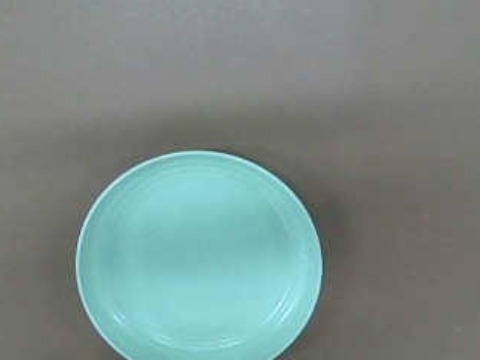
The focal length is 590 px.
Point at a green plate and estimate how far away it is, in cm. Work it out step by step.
Position in the image: (199, 253)
Edge pixels: (76, 266), (321, 266)
Span in pixels = 321 - 76 = 245 px
Physical span ≈ 19.6 cm
Distance from the camera = focal length × physical span / span in pixels = 590 × 19.6 / 245 = 47.2 cm
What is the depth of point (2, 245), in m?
0.492
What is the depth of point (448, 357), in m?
0.509
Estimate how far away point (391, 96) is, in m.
0.464
